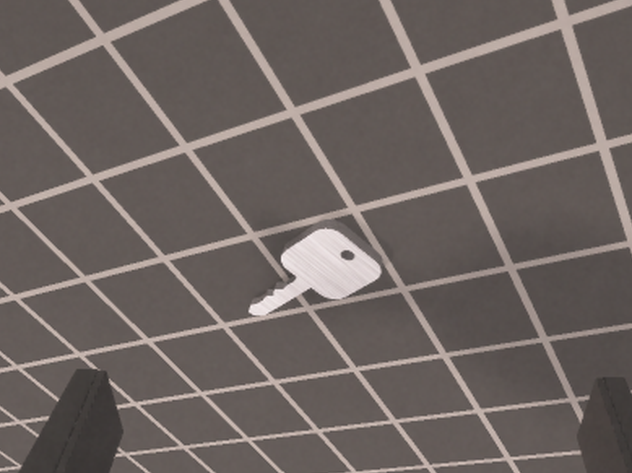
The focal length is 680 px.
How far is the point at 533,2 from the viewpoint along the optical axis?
0.13 m

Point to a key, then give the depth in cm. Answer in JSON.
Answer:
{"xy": [322, 265], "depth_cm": 19.1}

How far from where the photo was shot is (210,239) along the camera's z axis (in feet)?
0.65

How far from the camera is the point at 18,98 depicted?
17.8 cm

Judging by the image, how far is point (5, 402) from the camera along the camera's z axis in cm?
29.6

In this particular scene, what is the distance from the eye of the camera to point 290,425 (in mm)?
263

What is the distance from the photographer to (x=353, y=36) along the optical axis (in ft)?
0.47
